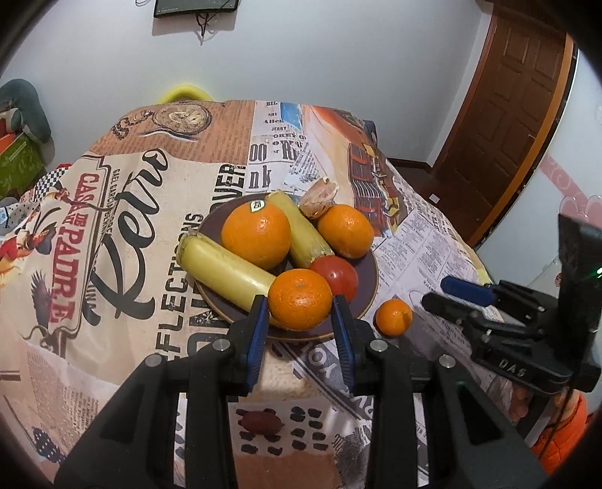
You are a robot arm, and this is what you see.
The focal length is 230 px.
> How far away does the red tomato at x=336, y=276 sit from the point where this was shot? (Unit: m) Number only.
0.19
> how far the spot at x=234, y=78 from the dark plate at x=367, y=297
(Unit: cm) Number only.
123
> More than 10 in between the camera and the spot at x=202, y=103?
yes
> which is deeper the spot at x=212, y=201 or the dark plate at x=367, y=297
spot at x=212, y=201
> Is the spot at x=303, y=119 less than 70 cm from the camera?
yes
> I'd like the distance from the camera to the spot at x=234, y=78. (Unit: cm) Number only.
94
